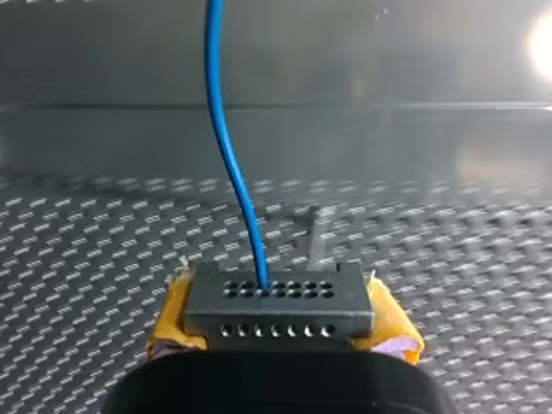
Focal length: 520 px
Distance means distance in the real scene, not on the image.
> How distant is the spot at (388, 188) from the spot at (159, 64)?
6.9 inches
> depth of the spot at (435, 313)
15.2 inches
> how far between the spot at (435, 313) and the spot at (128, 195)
9.6 inches
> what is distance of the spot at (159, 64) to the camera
13.7 inches
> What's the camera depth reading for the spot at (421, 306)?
15.2 inches
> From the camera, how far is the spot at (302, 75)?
13.4 inches
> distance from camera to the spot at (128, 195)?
15.0 inches
